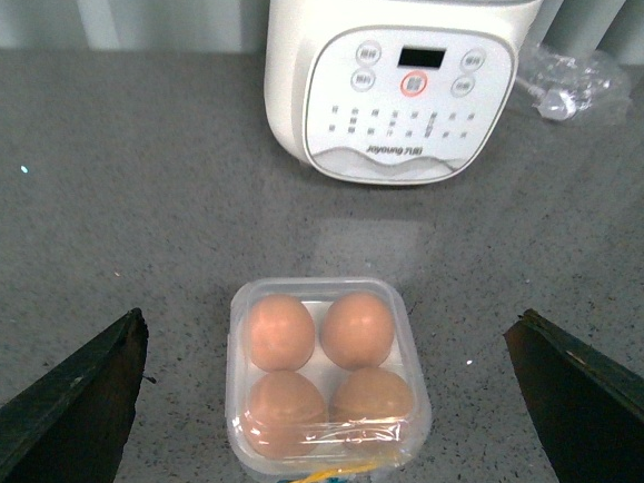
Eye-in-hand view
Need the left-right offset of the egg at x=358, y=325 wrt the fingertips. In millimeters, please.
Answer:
right 30mm
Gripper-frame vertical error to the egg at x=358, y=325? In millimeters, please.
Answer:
down 94mm
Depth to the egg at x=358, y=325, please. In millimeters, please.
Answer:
239mm
